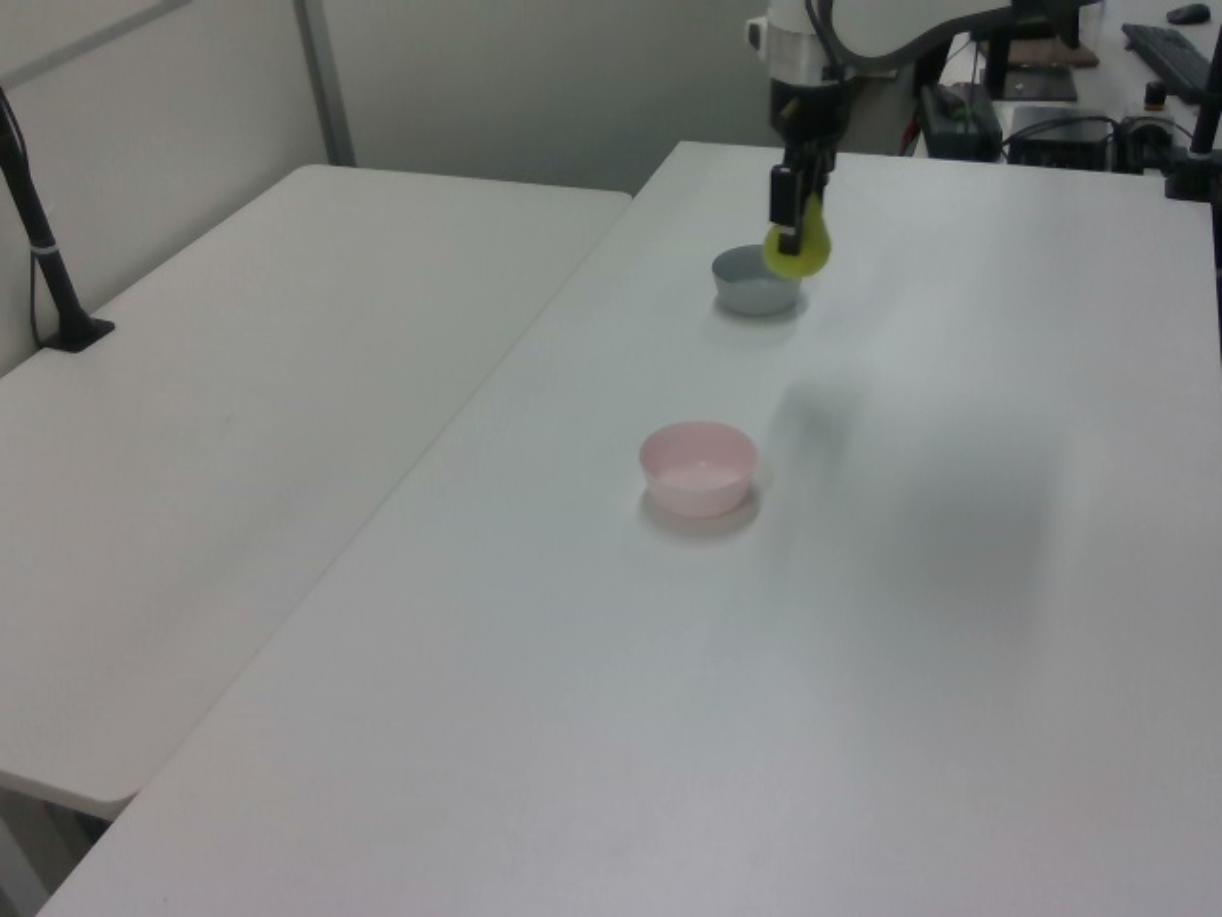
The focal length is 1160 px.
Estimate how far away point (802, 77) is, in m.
1.059
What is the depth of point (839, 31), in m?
0.931
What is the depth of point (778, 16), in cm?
104.5
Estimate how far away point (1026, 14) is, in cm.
87.7
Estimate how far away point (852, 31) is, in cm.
92.2
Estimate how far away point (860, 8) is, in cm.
90.8
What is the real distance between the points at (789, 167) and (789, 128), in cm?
3.6
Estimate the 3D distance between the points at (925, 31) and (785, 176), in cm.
22.0
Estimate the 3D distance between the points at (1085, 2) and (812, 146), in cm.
30.6
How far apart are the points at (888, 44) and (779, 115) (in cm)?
19.5
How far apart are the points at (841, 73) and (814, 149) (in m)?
0.096
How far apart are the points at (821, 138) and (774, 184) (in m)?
0.061
